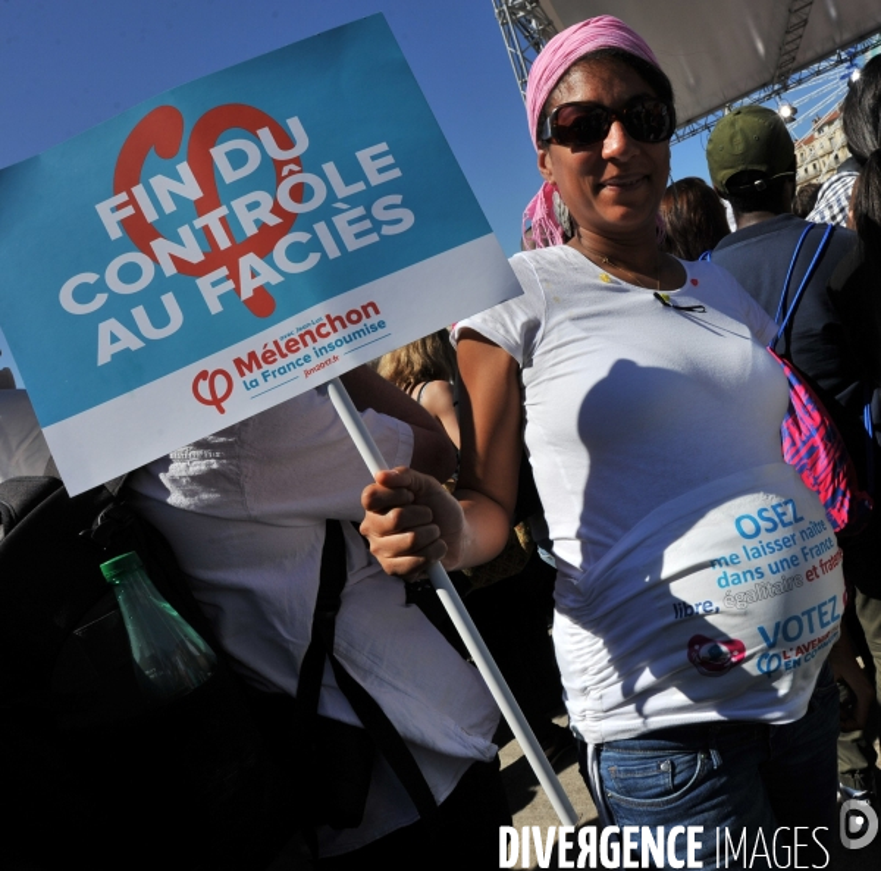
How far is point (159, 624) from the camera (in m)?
1.168
